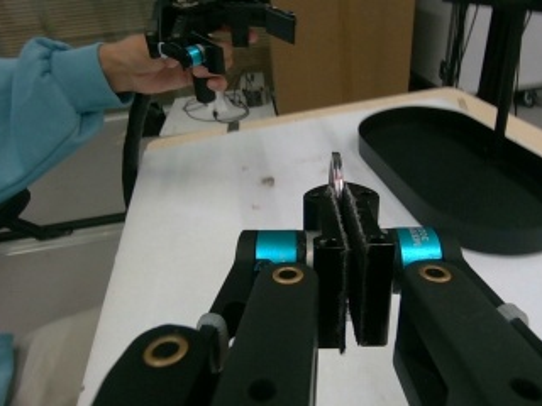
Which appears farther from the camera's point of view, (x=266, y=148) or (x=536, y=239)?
(x=266, y=148)

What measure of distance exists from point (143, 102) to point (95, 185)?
1.74 metres

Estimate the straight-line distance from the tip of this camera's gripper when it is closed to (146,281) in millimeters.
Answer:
271

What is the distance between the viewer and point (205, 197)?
1.475ft

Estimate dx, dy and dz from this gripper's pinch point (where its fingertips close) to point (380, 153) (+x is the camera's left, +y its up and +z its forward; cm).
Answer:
(-12.8, 7.3, 36.8)

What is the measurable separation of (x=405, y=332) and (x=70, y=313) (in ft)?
4.64

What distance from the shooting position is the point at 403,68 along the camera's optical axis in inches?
78.81

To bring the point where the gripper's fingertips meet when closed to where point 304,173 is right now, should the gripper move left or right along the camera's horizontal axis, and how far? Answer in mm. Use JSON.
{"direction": "right", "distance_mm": 25}

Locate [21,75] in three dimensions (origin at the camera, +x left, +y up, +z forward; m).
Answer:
(0.258, 0.133, 0.400)

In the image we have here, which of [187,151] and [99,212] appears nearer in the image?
[187,151]

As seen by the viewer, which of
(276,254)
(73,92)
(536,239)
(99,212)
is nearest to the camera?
(276,254)

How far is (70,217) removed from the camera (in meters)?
1.78

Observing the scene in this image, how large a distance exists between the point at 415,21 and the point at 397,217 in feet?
8.11

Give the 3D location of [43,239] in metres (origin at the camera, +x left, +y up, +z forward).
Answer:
(0.966, -0.155, 1.639)

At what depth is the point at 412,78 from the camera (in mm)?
2567

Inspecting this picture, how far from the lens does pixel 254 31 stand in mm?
382

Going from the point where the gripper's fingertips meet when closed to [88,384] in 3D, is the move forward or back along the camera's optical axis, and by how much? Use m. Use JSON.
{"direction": "forward", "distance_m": 0.151}

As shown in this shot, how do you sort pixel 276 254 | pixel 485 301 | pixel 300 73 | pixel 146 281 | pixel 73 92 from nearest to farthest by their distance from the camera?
1. pixel 485 301
2. pixel 276 254
3. pixel 146 281
4. pixel 73 92
5. pixel 300 73

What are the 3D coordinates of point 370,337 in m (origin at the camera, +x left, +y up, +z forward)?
(-0.023, -0.031, 0.083)

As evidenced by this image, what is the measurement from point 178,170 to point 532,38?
2451 mm

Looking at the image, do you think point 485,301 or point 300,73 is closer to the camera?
point 485,301

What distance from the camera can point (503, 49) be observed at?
1.26m

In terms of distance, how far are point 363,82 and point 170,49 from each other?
1.87 meters

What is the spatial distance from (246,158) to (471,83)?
193.3 cm

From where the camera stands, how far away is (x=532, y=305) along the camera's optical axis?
0.846 ft

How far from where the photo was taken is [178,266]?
35.1cm

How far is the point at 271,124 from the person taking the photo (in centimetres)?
64.1
